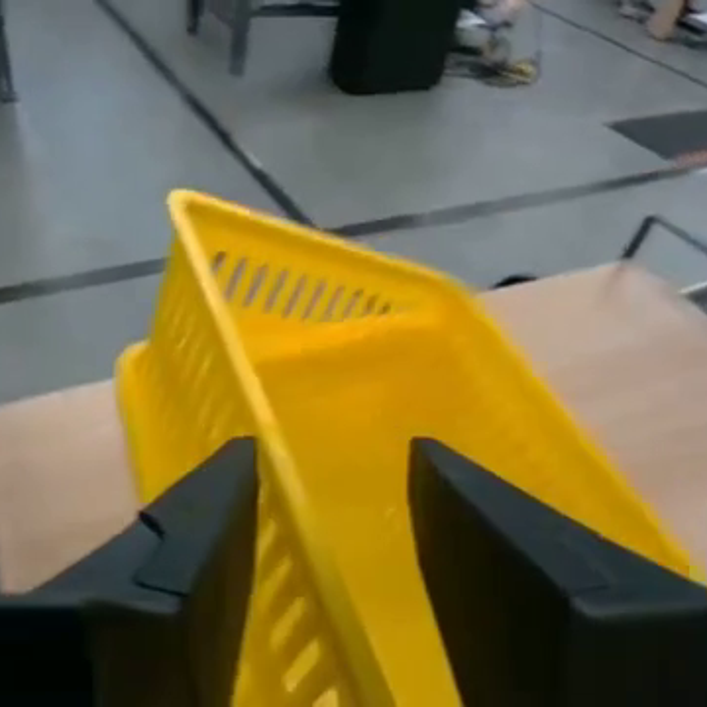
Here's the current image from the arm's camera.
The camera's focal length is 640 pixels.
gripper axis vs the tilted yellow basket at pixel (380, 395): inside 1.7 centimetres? no
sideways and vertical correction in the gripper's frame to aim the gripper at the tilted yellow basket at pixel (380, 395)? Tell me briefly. Go 2.1 centimetres right and 2.9 centimetres down.
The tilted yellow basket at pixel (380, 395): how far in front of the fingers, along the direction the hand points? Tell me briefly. 10.1 centimetres.
